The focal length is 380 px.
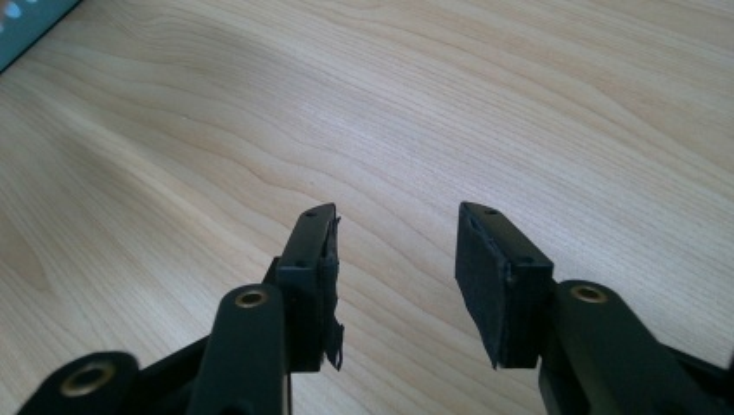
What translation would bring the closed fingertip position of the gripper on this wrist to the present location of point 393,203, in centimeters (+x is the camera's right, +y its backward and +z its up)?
(0.4, -6.6, 1.1)

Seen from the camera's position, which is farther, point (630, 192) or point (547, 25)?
point (547, 25)

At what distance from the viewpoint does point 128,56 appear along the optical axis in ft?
0.792

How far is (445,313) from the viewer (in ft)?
0.515

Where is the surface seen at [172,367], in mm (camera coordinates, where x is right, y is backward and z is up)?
(-33, -63, -27)

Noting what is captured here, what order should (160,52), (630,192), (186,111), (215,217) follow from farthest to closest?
(160,52)
(186,111)
(215,217)
(630,192)

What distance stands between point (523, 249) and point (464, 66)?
0.499ft

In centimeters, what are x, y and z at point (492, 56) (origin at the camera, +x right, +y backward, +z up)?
(6.8, -20.1, 8.2)

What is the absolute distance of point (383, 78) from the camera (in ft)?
0.672

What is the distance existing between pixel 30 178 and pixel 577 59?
0.310 m

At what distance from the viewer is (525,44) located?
0.200 meters

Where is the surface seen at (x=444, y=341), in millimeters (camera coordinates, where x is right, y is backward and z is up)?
(32, -153, -54)

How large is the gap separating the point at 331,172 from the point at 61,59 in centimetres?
21.3

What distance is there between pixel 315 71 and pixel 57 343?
0.187 m

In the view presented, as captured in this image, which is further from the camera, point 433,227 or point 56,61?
point 56,61

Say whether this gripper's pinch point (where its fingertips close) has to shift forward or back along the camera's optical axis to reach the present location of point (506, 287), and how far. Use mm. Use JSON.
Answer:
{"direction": "back", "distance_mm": 39}

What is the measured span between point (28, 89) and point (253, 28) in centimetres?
15.5

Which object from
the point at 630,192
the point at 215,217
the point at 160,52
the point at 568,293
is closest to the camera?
the point at 568,293

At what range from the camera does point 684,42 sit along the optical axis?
186 mm

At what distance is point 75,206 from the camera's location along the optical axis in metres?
0.204

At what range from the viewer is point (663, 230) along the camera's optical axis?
157mm

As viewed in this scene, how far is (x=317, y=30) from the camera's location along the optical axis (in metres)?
0.225

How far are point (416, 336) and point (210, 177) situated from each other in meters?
0.131

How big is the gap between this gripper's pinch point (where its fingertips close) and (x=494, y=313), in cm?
4.0

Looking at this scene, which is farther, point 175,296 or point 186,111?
point 186,111

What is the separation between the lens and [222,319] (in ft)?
0.211

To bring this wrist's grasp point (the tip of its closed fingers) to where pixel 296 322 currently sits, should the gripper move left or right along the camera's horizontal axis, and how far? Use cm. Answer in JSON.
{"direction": "left", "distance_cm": 2.3}
